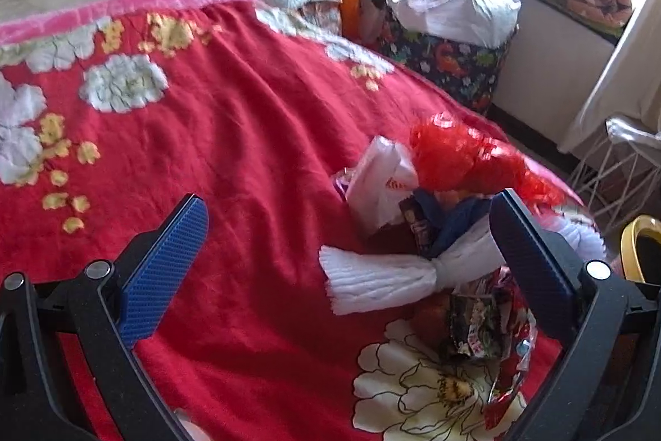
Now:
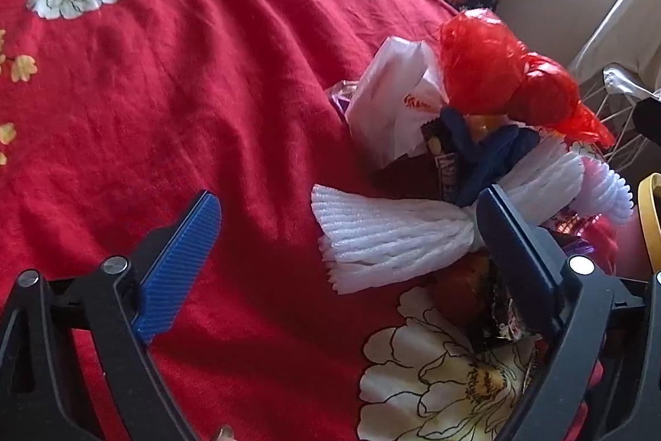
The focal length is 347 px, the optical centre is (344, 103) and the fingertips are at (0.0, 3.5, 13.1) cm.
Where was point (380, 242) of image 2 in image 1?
[363, 281]
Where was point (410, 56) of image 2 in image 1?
[388, 153]
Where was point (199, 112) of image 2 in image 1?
[237, 195]
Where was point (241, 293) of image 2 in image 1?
[269, 320]
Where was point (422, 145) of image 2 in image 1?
[400, 216]
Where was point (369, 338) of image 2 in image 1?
[361, 351]
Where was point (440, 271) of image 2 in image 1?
[414, 305]
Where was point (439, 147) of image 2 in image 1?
[413, 217]
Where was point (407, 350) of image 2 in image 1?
[389, 361]
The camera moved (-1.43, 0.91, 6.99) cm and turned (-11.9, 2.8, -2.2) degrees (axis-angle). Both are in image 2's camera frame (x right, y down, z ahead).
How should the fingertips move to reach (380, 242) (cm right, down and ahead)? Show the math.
Same point in image 1: (363, 281)
Lens distortion: too large to triangulate
Estimated depth ~ 12.1 cm
Right of the camera ~ 1.3 cm
Down from the camera ~ 5.2 cm
Offset = (right, down, depth) - fingertips = (1.3, 5.2, 12.1) - (0.0, 3.5, 13.1) = (1.3, 1.7, -1.0) cm
Between the fingers? maybe
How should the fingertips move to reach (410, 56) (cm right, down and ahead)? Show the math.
Same point in image 1: (388, 153)
Lens distortion: small
Without the rotation = (388, 153) rotated by (11.9, -2.8, 2.2) degrees = (370, 82)
Parallax in x = 370 - 410 = -40 px
Pixels from centre = 370 - 344 = 26 px
Depth = (focal length * move right - pixels from centre * move ahead) / parallax = (347 * (-1.43) - 26 * 6.99) / (-40) = (-496.21 - 181.74) / (-40) = -677.95 / (-40) = 16.9 cm
Right of the camera = (x - centre x) * depth / focal length = (410 - 344) * 16.9 / 347 = 3.2 cm
Down from the camera = (y - centre y) * depth / focal length = (56 - 103) * 16.9 / 347 = -2.3 cm
Offset = (right, down, depth) - fingertips = (3.2, -2.3, 16.9) - (0.0, 3.5, 13.1) = (3.2, -5.8, 3.8) cm
Between the fingers? no
